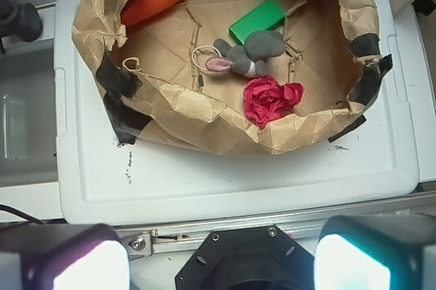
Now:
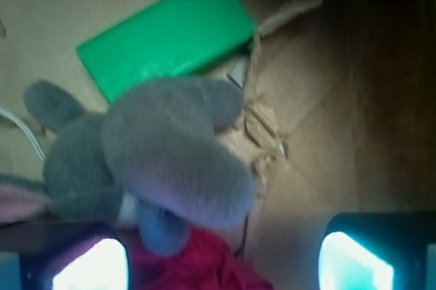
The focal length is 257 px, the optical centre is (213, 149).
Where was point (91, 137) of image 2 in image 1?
[240, 48]
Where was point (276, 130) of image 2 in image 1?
[297, 49]
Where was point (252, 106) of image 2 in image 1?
[286, 41]
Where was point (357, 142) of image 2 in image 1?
[331, 52]
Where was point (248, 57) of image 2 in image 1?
[283, 25]
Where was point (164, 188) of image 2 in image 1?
[264, 49]
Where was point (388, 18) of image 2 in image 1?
[335, 2]
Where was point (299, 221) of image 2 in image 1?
[309, 83]
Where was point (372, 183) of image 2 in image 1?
[339, 67]
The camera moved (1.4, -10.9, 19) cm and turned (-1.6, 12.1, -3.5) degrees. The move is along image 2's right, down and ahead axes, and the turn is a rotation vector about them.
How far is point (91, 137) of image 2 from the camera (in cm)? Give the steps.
In image 1: (240, 48)
Lens distortion: small
Corrected for the turn = (240, 48) rotated by (1.6, -12.1, 3.5) degrees = (192, 40)
Parallax in x = 192 − 91 = 101 px
Pixels from centre = 192 − 213 = -21 px
Depth = (focal length × move right − pixels from centre × move ahead) / parallax = (257 × 1.4 − (-21) × 19) / 101 = (359.8 − (-399)) / 101 = 758.8 / 101 = 7.5 cm
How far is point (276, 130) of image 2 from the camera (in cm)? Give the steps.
In image 1: (297, 49)
Lens distortion: small
Corrected for the turn = (297, 49) rotated by (1.6, -12.1, 3.5) degrees = (246, 49)
Parallax in y = 49 − 130 = -81 px
Pixels from centre = 49 − 149 = -100 px
Depth = (focal length × move down − pixels from centre × move ahead) / parallax = (257 × (-10.9) − (-100) × 19) / (-81) = (-2801.3 − (-1900)) / (-81) = -901.3 / (-81) = 11.1 cm
